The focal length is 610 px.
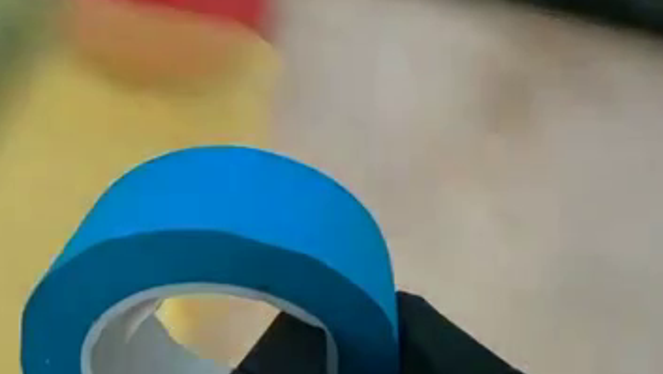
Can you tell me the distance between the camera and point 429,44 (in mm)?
442

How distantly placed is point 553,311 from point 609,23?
9.49 inches

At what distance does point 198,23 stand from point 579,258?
263 millimetres

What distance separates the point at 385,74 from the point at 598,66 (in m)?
0.155

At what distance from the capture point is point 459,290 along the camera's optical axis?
1.154ft

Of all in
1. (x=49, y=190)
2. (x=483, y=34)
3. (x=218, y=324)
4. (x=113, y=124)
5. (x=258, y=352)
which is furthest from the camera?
(x=483, y=34)

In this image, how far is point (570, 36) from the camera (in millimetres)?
461

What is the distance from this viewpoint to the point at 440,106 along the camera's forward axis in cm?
41.6

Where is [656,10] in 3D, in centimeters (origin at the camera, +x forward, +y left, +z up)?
(46.0, -23.6, 12.8)

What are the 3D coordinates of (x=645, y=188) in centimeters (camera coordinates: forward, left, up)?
(40.1, -20.0, -0.2)

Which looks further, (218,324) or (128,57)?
(128,57)

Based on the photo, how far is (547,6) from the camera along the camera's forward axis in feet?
1.546

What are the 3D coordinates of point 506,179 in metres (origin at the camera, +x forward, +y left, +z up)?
(0.392, -0.110, 0.004)

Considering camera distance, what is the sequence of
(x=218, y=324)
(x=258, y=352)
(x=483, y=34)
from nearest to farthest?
(x=258, y=352) → (x=218, y=324) → (x=483, y=34)

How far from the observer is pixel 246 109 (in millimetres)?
332

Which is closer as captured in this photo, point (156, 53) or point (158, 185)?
point (158, 185)

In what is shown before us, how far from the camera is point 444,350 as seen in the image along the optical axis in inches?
3.20

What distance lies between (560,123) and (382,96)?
0.121m

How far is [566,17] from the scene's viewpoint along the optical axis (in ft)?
1.542

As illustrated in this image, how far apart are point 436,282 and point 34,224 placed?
0.235m

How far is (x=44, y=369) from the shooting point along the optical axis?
0.315ft

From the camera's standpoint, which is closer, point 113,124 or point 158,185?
point 158,185

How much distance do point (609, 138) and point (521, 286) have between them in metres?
0.132
